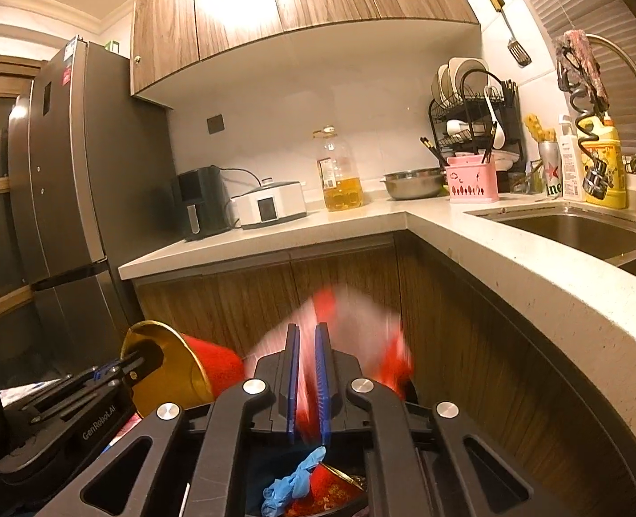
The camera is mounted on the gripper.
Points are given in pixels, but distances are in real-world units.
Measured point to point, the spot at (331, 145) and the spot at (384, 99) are seventeen inches apart.
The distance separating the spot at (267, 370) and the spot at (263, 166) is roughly fifty inches.
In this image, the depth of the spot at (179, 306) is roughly thirty-three inches.
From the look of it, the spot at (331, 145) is thirty-nine inches from the camera.
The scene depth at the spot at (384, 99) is forty-four inches.
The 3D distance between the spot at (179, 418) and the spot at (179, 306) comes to thirty-five inches.
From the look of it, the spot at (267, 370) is four inches from the camera.
